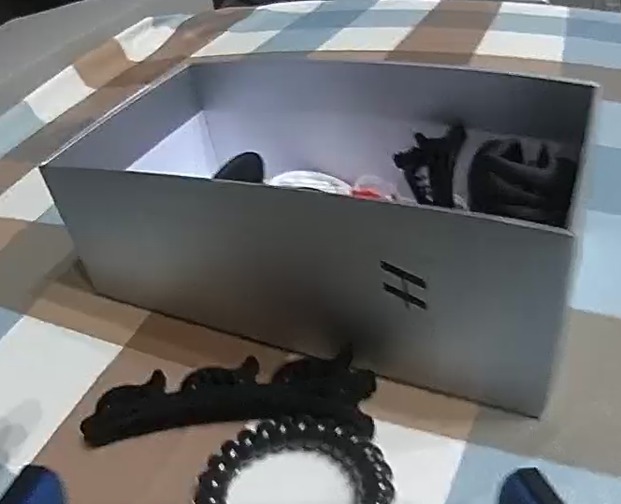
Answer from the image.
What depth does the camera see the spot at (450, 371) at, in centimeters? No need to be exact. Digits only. 16
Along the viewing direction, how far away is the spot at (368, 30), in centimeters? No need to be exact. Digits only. 47
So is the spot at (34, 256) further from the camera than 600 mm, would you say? no
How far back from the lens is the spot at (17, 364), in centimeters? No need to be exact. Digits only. 21
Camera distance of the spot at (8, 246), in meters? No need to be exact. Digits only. 0.29
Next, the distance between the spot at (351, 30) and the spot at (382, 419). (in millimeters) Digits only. 405
